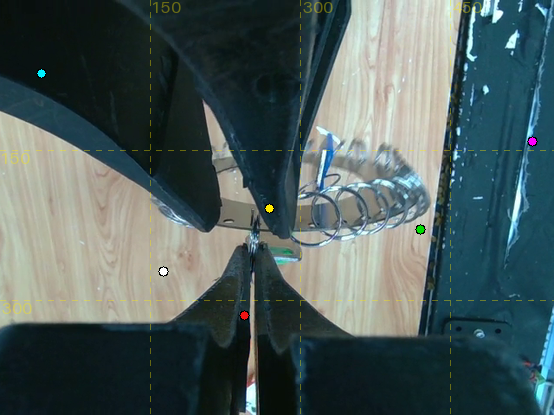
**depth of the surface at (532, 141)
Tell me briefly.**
Somewhere near 14in.

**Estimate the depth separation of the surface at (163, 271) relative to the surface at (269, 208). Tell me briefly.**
Depth difference is 14in.

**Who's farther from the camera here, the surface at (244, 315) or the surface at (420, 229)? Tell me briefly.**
The surface at (420, 229), it's more distant.

